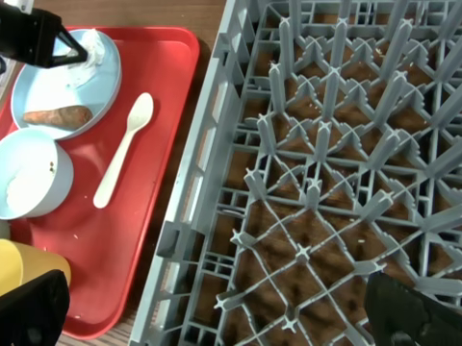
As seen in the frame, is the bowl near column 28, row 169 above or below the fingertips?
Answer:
Above.
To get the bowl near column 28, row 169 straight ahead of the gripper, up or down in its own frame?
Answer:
Down.
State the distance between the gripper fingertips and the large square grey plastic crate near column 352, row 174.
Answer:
0.271 meters.
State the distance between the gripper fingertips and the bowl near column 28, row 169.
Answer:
0.432 meters.
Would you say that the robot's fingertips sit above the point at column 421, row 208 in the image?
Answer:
No.
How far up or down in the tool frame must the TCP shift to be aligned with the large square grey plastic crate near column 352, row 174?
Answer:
0.065 meters down.
